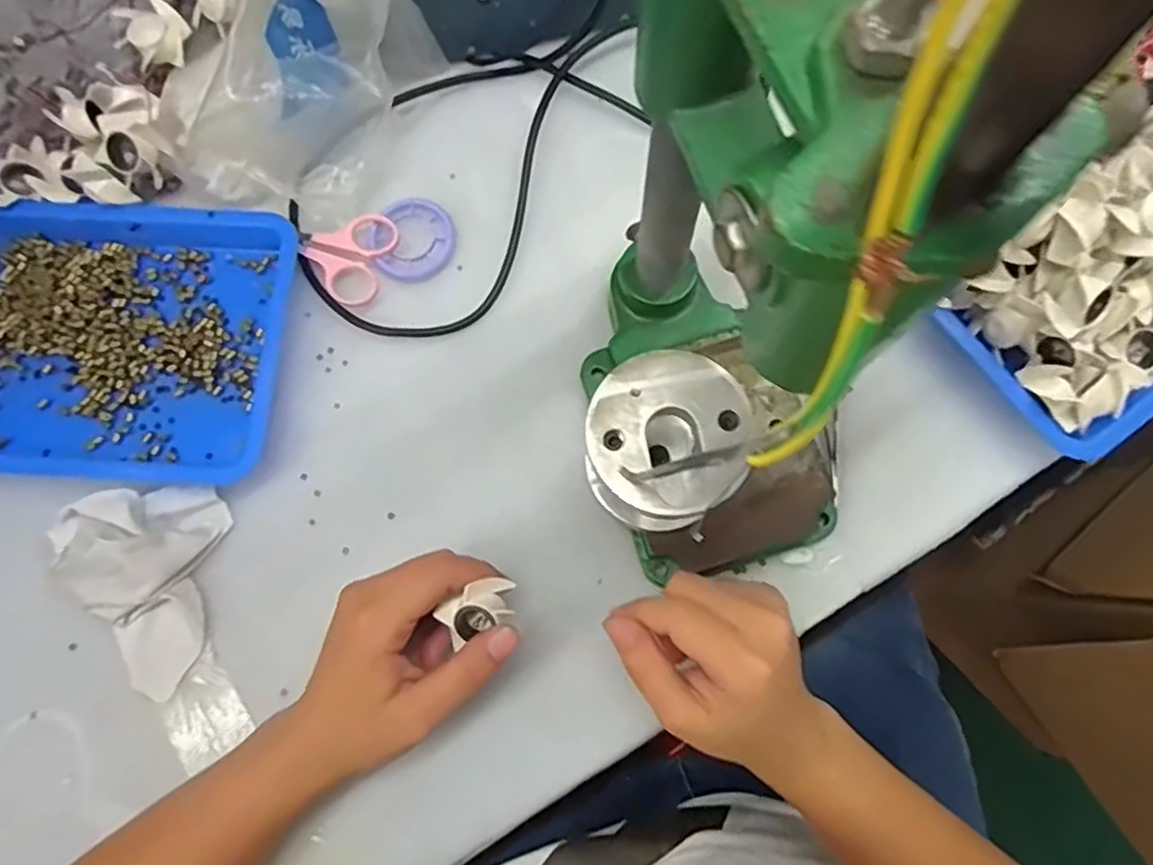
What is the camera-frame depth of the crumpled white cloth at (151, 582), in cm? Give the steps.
Edges: (157, 489), (156, 703)
Actual size parallel to the image plane ≈ 12.2 cm
Size in the image = √((157 - 156)² + (703 - 489)²) = 214 px
Focal length ≈ 680 px
Depth = focal length · actual size / size in the image = 680 · 12.2 / 214 = 38.8 cm
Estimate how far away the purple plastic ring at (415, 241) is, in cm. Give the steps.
Edges: (414, 198), (414, 283)
Actual size parallel to the image plane ≈ 5.6 cm
Size in the image = 283 - 198 = 85 px
Depth = focal length · actual size / size in the image = 680 · 5.6 / 85 = 44.8 cm
